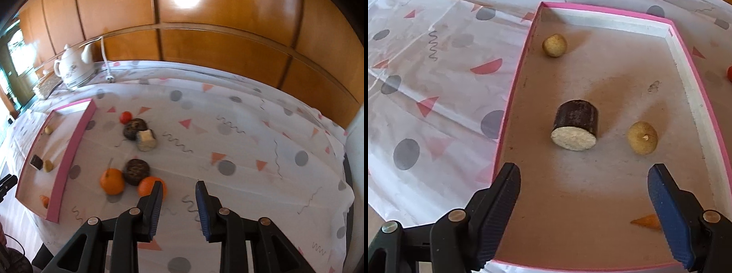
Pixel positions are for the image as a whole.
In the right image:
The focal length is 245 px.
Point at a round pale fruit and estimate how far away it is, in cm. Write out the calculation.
Location: (554, 46)
Opposite edges: (545, 53), (566, 39)
Apparent size = √((566 - 545)² + (53 - 39)²) = 25 px
Real size ≈ 2.7 cm
Depth = focal length · real size / apparent size = 245 · 2.7 / 25 = 26.5 cm
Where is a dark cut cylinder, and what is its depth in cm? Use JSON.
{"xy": [577, 119], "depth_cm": 18.2}
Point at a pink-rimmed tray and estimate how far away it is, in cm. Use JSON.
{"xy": [712, 121], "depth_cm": 21.2}
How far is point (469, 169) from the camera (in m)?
0.180
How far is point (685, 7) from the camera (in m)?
0.432
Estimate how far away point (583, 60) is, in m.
0.278
